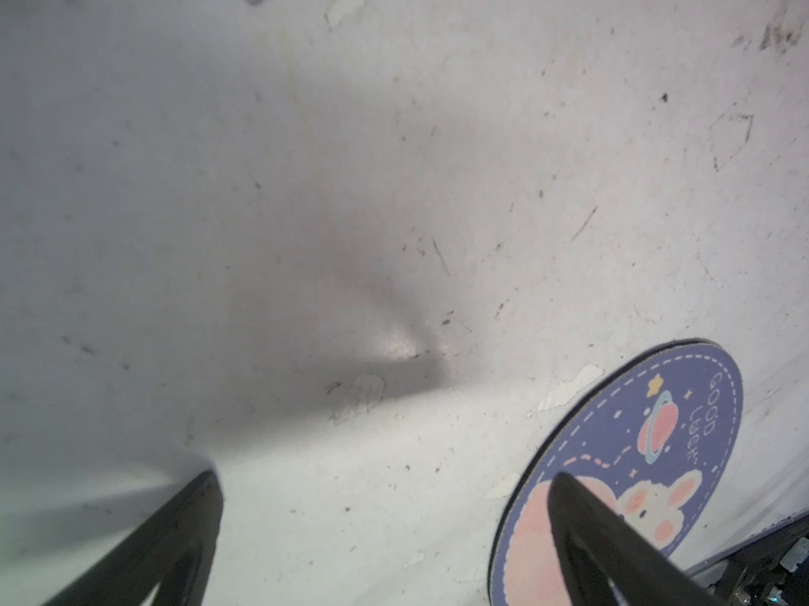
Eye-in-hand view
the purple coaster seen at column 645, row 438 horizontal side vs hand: right
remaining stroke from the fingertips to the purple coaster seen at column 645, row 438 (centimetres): 6.0
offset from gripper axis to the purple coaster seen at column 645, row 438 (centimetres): right by 12.7, down by 4.8
